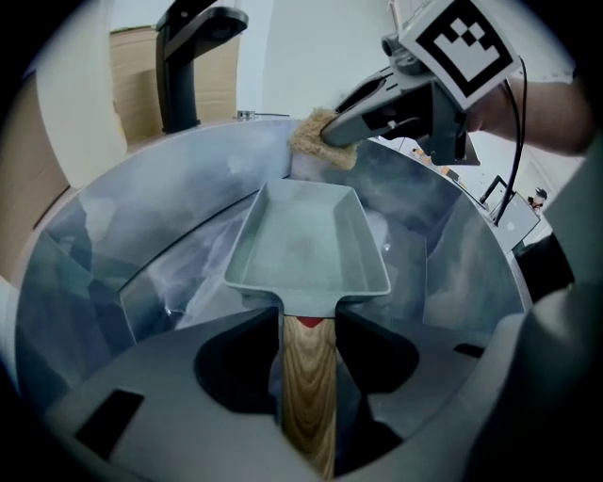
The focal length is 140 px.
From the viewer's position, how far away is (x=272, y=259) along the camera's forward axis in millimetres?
176

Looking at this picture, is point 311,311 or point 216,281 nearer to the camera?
point 311,311

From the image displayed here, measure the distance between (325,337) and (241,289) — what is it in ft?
0.274

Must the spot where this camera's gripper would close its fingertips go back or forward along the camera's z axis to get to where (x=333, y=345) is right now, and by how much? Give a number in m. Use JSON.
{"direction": "back", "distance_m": 0.030}

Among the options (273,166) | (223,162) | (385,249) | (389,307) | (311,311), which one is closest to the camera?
(311,311)

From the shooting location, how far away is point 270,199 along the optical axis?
25.4 cm

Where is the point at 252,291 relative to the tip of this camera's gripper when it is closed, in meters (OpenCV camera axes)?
(-0.055, -0.005, 0.010)

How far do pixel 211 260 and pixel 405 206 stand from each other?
335 millimetres

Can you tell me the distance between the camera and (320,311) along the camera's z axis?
97 mm

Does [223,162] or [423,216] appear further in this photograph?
[423,216]

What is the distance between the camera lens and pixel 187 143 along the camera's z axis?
0.394 feet

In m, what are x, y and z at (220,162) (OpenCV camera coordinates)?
(-0.121, -0.110, 0.174)

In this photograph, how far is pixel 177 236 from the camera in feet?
0.556

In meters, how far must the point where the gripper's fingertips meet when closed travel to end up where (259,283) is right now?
0.072

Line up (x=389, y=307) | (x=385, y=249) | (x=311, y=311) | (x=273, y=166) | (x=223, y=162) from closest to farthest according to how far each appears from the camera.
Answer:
(x=311, y=311)
(x=389, y=307)
(x=223, y=162)
(x=385, y=249)
(x=273, y=166)

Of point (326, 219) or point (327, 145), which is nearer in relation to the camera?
point (327, 145)

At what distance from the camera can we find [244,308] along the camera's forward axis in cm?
13.4

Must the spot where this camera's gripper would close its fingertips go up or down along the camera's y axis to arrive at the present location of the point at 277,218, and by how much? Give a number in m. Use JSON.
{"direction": "up", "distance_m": 0.085}

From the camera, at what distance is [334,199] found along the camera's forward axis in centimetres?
25.7

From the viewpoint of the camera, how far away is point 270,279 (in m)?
0.158

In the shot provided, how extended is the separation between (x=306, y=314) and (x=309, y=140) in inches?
7.05

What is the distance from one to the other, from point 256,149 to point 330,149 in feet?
0.440

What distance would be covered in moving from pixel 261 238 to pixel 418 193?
27.7 cm

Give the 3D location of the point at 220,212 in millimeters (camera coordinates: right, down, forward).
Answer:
(-146, -45, 226)

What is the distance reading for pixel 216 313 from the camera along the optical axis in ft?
0.412

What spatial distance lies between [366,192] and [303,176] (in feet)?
0.491

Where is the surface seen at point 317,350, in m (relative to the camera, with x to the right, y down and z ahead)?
(0.008, 0.071, 0.075)
